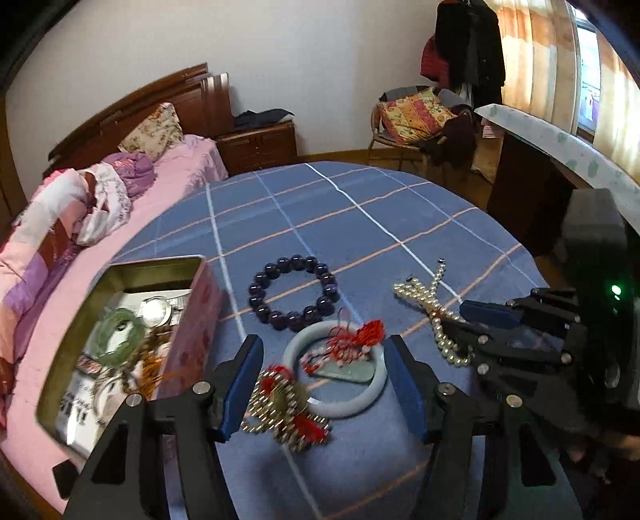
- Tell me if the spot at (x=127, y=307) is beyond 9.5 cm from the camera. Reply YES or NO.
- YES
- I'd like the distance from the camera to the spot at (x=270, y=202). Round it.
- 33 cm
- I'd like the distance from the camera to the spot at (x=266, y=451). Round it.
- 13 cm
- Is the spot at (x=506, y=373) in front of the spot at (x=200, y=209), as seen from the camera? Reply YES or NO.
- YES
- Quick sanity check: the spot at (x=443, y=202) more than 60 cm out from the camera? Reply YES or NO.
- NO
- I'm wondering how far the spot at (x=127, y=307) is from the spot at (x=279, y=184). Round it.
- 28 cm
